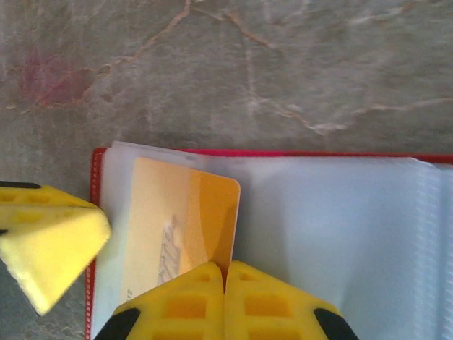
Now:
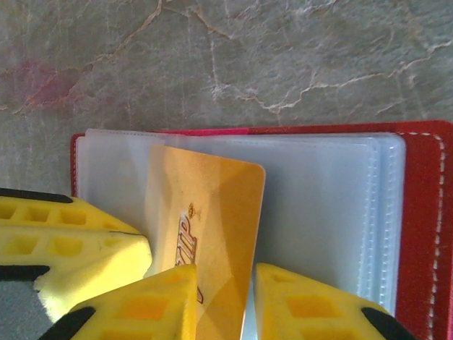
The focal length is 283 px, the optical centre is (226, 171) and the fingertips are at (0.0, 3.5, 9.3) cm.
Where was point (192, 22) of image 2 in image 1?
[225, 27]
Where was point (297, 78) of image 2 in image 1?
[349, 97]
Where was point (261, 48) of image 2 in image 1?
[307, 60]
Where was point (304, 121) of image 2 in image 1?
[357, 146]
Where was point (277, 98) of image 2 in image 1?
[324, 118]
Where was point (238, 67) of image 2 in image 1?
[278, 80]
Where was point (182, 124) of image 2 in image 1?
[211, 139]
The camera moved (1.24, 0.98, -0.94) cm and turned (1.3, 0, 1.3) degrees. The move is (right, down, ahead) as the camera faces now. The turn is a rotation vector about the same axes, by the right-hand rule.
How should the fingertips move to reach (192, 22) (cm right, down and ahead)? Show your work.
In image 1: (225, 27)
Lens distortion: small
Corrected for the turn = (225, 27) rotated by (-1.3, 0, -1.3) degrees = (222, 35)
Parallax in x = 222 - 192 = 30 px
Pixels from centre = 222 - 226 = -4 px
Depth = (focal length · move right - pixels from centre · move ahead) / parallax = (283 · 1.24 - (-4) · (-0.94)) / 30 = (350.92 - 3.76) / 30 = 347.16 / 30 = 11.6 cm
Right of the camera = (x - centre x) · depth / focal length = (192 - 226) · 11.6 / 283 = -1.4 cm
Down from the camera = (y - centre y) · depth / focal length = (22 - 171) · 11.6 / 283 = -6.1 cm
Offset = (right, down, depth) - fingertips = (-1.4, -6.1, 11.6) - (0.0, 3.5, 9.3) = (-1.4, -9.6, 2.3) cm
Would the fingertips close on that exact spot? no
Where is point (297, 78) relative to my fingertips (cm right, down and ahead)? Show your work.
In image 1: (349, 97)
Lens distortion: small
Corrected for the turn = (349, 97) rotated by (-1.3, 0, -1.3) degrees = (347, 101)
Parallax in x = 347 - 297 = 50 px
Pixels from centre = 347 - 226 = 121 px
Depth = (focal length · move right - pixels from centre · move ahead) / parallax = (283 · 1.24 - 121 · (-0.94)) / 50 = (350.92 - (-113.74)) / 50 = 464.66 / 50 = 9.3 cm
Right of the camera = (x - centre x) · depth / focal length = (297 - 226) · 9.3 / 283 = 2.3 cm
Down from the camera = (y - centre y) · depth / focal length = (78 - 171) · 9.3 / 283 = -3.1 cm
Offset = (right, down, depth) - fingertips = (2.3, -3.1, 9.3) - (0.0, 3.5, 9.3) = (2.3, -6.6, 0.0) cm
Would the fingertips close on that exact spot? no
